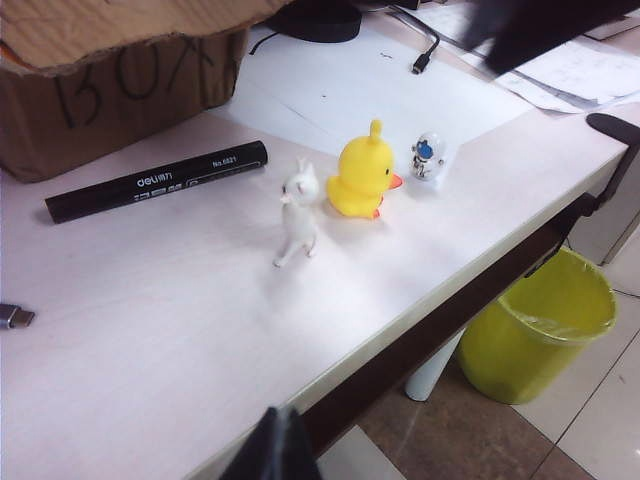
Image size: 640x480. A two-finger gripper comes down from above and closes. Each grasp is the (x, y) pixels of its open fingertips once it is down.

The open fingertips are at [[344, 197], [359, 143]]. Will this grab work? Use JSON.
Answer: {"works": true}

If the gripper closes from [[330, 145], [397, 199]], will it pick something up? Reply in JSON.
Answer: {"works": true}

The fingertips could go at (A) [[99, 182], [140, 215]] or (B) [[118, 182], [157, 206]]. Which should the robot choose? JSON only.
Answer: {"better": "B", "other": "blocked"}

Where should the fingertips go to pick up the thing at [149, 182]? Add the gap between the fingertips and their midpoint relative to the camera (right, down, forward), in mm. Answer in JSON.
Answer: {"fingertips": [[154, 164], [190, 207]], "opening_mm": 54, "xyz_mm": [-102, -37, 298]}

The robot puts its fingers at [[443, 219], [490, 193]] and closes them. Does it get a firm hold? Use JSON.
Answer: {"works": false, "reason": "misses"}

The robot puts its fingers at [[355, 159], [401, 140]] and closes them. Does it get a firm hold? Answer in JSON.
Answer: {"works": false, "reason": "misses"}

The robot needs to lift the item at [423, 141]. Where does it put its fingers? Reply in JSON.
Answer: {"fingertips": [[403, 148], [442, 188]]}

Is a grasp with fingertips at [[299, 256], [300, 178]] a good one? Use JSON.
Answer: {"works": true}

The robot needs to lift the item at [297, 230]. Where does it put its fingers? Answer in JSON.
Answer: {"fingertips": [[269, 206], [333, 228]]}

